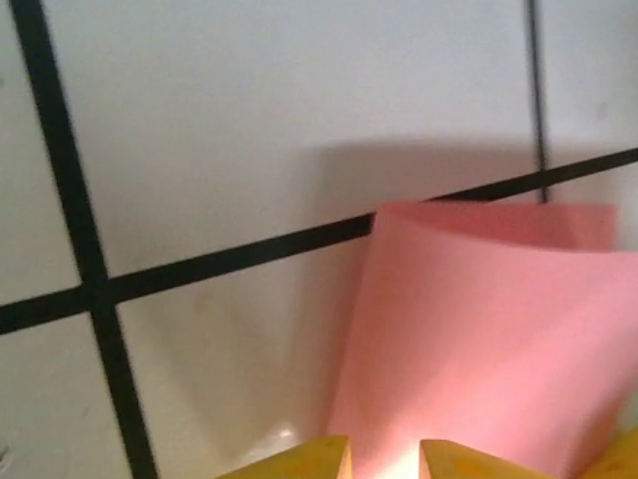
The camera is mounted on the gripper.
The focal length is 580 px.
Depth reading at the point at (255,93)?
(a) 96 mm (b) 180 mm
a
What's the depth to the point at (35,296)?
(a) 56 mm (b) 82 mm
b
What is the Euclidean distance between the point at (35,296) and the point at (354,383)?
(a) 99 mm (b) 57 mm
b
Given the point at (310,6) and the point at (484,353), return the one closer to the camera.
(a) the point at (310,6) (b) the point at (484,353)
a
Which of the point at (216,159) and the point at (629,69) is at the greater distance from the camera?
(a) the point at (629,69) (b) the point at (216,159)
a
How far is the point at (216,159) away from the point at (629,69)?
(a) 199 mm (b) 118 mm
b
Checking: how far is the point at (484,353) from the point at (255,93)?
(a) 74 mm (b) 46 mm
a
Compute the depth of the point at (354,383) in camera coordinates.
(a) 111 mm (b) 211 mm
a
